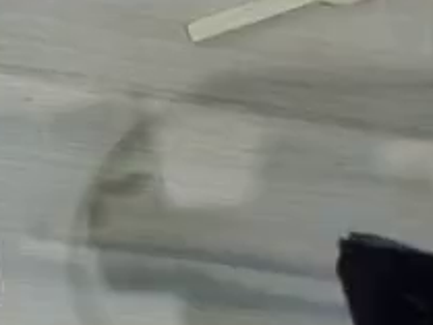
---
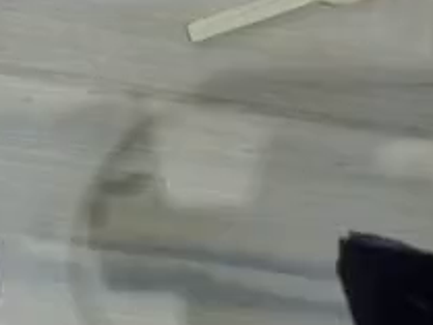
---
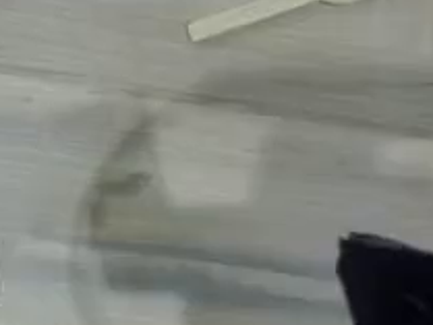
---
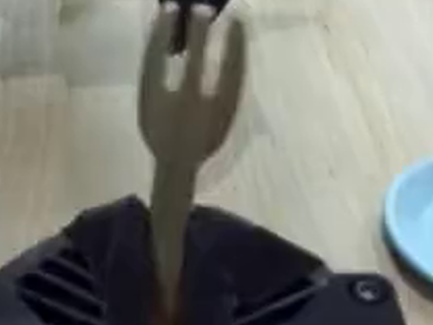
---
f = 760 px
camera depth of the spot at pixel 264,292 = 0.15 metres.
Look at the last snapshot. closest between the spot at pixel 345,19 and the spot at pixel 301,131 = The spot at pixel 301,131.
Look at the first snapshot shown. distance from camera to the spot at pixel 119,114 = 0.42 metres.
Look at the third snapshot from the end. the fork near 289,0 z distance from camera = 0.42 metres.
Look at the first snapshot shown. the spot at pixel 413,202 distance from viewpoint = 0.44 metres.
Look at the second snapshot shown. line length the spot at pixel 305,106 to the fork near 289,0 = 0.06 metres.
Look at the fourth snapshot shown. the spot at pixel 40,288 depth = 0.15 metres.
